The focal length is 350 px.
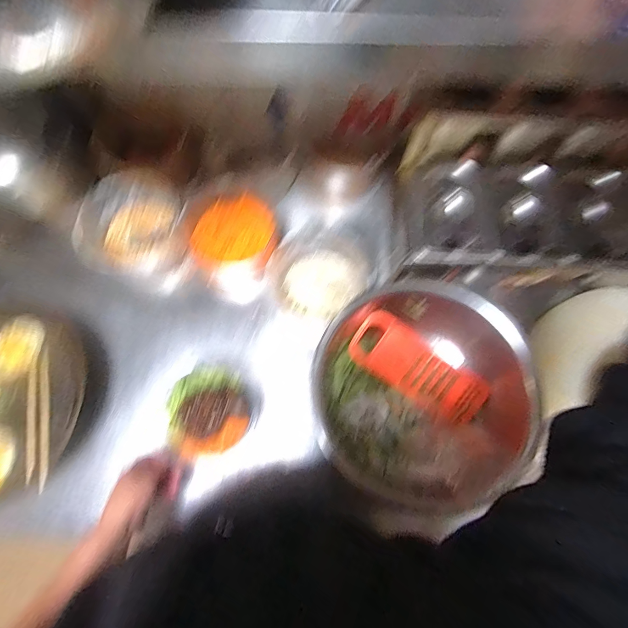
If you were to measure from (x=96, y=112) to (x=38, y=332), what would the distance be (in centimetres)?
40.5

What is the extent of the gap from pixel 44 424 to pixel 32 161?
425 millimetres

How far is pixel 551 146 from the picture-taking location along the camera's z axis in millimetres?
549

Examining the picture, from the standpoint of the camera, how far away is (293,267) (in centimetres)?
67.2

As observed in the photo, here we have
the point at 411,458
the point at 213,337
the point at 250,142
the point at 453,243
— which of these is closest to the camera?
the point at 453,243

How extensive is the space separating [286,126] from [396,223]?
0.307m

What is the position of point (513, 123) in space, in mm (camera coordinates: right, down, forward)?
(293, -279, 510)

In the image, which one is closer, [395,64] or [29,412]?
[29,412]

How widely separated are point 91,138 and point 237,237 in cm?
32.1

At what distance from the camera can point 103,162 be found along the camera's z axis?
681 mm

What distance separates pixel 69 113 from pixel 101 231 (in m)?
0.198

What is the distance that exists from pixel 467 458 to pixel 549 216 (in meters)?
0.398

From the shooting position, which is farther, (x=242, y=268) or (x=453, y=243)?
(x=242, y=268)

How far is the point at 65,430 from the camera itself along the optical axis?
53.0 cm

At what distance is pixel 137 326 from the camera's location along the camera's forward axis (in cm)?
65.0

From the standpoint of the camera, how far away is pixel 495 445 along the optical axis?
532 millimetres

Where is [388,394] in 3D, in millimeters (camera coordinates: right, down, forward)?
(131, 142, 618)

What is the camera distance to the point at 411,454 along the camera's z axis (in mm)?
581

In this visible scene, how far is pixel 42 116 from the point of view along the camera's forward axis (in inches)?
22.57

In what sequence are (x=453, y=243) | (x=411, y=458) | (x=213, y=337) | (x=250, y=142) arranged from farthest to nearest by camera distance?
(x=250, y=142), (x=213, y=337), (x=411, y=458), (x=453, y=243)

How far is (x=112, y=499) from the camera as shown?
0.446 meters

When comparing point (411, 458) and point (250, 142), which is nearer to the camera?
point (411, 458)

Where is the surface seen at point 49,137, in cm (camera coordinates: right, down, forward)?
(-44.4, -29.6, 58.6)
